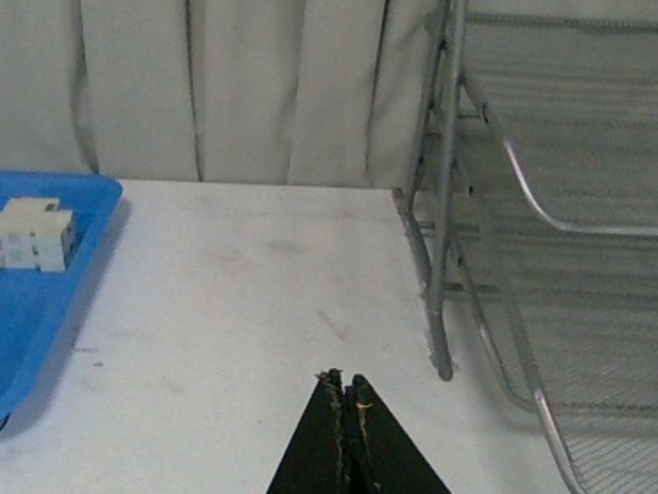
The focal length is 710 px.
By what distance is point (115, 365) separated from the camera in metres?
0.488

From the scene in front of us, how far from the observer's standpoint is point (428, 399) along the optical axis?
485 millimetres

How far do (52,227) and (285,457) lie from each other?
537 millimetres

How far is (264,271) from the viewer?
604 millimetres

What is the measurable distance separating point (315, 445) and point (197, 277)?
517 millimetres

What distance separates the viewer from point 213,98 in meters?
0.663

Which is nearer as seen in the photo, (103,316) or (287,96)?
(103,316)

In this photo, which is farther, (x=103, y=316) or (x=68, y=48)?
(x=68, y=48)

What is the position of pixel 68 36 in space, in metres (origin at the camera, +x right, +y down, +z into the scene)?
(-0.239, -0.193, 0.623)

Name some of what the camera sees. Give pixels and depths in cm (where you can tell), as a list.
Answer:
- rack (464,234)
- white blocky component (18,238): 55.9 cm

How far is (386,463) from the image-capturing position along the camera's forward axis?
8.1cm

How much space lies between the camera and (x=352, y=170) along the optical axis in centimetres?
72.1

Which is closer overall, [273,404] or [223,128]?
[273,404]

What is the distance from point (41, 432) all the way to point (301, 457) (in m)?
0.401

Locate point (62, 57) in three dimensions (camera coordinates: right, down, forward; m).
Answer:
(-0.247, -0.176, 0.632)

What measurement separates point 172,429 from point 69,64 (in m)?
0.377

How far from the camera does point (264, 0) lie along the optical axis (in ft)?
2.034

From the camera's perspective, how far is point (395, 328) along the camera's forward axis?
0.549 m
